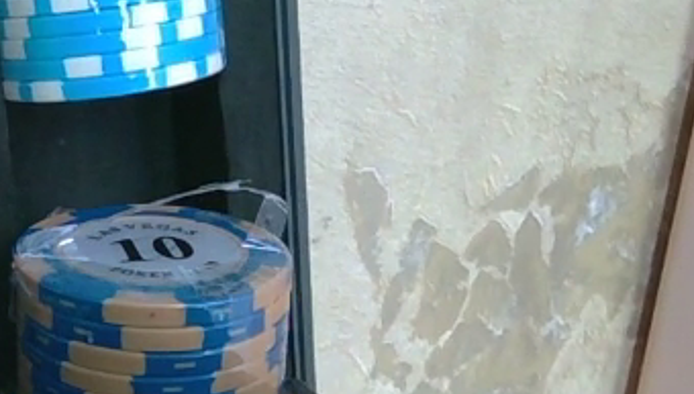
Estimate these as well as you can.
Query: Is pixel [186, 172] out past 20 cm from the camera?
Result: Nope.
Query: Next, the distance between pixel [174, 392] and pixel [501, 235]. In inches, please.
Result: 7.3 in.
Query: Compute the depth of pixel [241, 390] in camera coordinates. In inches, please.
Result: 4.6 in.
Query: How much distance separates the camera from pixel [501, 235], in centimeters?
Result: 28.4 cm.
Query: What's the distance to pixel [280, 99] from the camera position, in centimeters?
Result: 16.7 cm.
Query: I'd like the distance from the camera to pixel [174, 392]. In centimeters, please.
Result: 11.0 cm.
